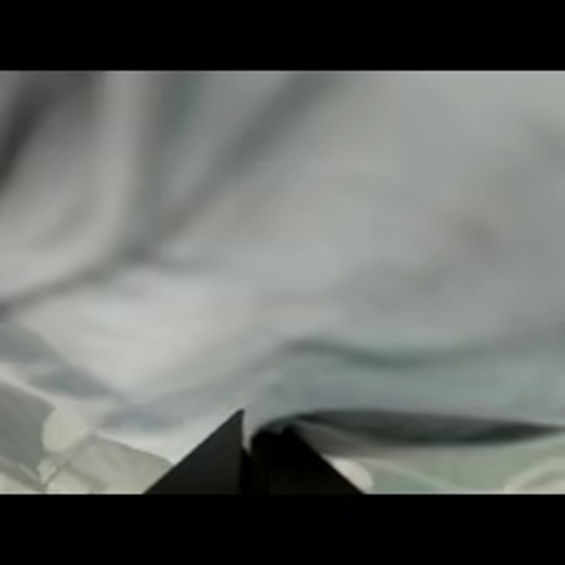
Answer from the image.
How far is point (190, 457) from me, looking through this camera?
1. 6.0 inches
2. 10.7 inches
1.

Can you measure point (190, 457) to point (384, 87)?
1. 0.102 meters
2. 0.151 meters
1.

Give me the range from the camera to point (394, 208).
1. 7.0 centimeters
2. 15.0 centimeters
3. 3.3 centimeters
2.

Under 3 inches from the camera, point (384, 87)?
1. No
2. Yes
1.

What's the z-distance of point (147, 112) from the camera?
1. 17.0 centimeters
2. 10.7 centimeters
1.

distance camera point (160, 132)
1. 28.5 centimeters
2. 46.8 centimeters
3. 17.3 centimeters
3.

